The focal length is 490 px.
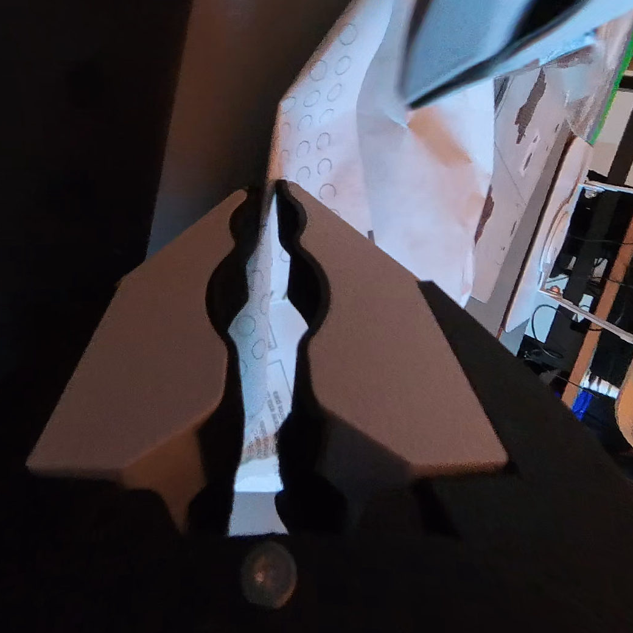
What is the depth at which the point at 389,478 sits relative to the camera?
0.070 m

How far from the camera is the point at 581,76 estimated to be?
0.803ft

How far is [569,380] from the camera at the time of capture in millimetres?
1675

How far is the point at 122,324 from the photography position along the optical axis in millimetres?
85

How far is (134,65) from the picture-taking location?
0.265ft

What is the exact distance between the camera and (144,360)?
0.262 feet

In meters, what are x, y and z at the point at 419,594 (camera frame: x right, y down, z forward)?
(0.010, 0.026, 0.055)

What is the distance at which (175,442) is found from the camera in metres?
0.070

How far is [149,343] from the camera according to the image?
0.083 meters

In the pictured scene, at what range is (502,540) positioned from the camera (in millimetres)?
64
